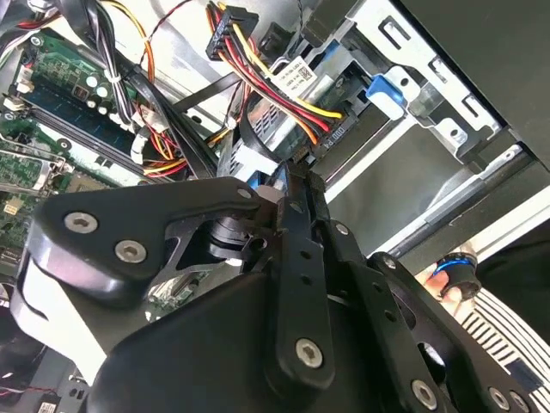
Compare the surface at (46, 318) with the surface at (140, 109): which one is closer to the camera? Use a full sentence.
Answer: Out of the surface at (46, 318) and the surface at (140, 109), closest to the camera is the surface at (46, 318).
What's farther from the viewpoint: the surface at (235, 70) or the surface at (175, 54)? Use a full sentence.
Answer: Of the surface at (235, 70) and the surface at (175, 54), the one farther from the camera is the surface at (175, 54).
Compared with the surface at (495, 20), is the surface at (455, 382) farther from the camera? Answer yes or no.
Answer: no
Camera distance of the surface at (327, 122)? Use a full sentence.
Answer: The depth at the surface at (327, 122) is 144 millimetres.
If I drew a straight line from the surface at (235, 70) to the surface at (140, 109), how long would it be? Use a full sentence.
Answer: The segment joining the surface at (235, 70) and the surface at (140, 109) has a length of 110 millimetres.
